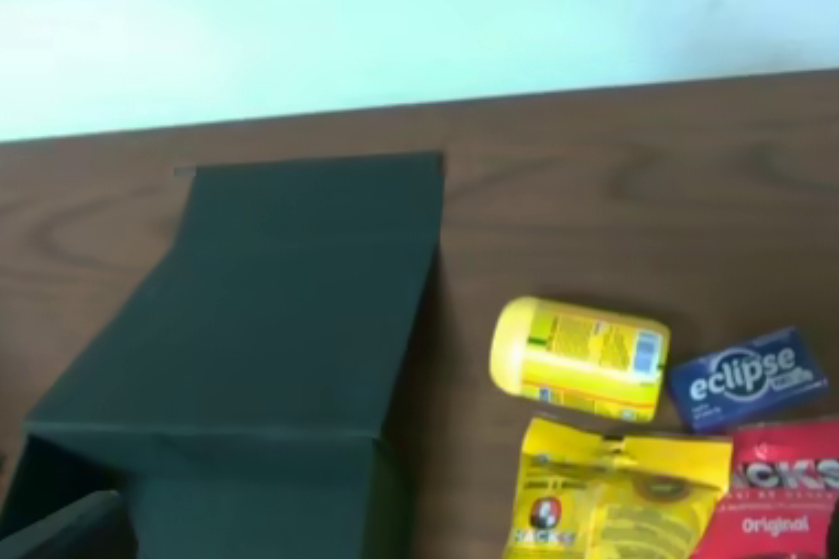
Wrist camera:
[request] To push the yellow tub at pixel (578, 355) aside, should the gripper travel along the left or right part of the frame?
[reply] Right.
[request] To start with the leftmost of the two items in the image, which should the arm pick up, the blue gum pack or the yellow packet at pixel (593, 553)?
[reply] The yellow packet.
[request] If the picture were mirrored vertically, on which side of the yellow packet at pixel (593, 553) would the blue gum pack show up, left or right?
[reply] Right.
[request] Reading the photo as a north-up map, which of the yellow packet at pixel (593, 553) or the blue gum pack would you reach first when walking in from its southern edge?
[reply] The yellow packet.
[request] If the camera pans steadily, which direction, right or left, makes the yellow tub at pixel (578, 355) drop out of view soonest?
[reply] Left.
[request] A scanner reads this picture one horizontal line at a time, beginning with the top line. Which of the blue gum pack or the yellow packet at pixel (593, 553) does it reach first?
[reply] The blue gum pack.
